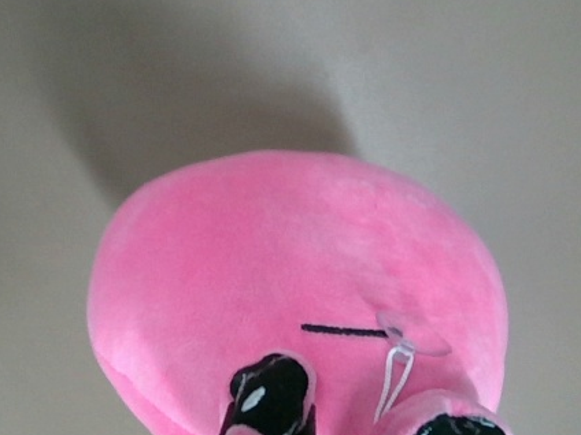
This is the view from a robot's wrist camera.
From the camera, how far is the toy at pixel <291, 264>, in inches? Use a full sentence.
The z-distance from the camera to the toy at pixel <291, 264> is 8.8 inches.
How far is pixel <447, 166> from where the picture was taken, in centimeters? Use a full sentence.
The distance from the camera to pixel <447, 166> is 42.3 centimeters.
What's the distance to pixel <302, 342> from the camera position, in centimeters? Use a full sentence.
The range from the camera to pixel <302, 342> is 19.6 centimeters.
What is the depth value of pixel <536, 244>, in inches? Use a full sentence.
Along the camera's viewing axis, pixel <536, 244> is 17.7 inches out.
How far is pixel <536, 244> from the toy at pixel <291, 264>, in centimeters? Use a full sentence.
distance from pixel <536, 244> to the toy at pixel <291, 264> is roughly 31.2 centimeters
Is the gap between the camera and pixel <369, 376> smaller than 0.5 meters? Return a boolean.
True
